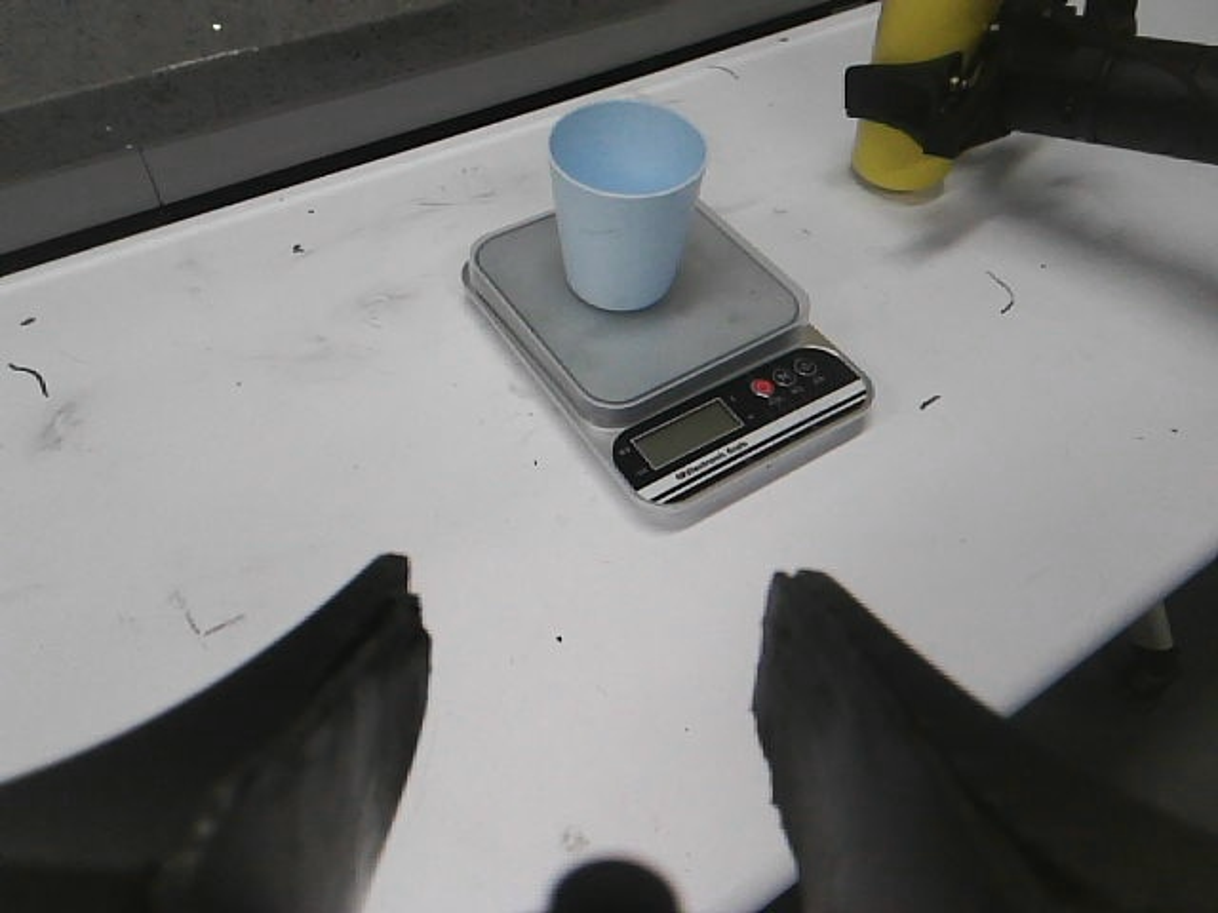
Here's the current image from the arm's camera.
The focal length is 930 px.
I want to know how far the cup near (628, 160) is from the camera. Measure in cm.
46.6 centimeters
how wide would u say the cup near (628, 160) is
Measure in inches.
2.5 inches
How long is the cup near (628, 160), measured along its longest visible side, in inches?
3.9 inches
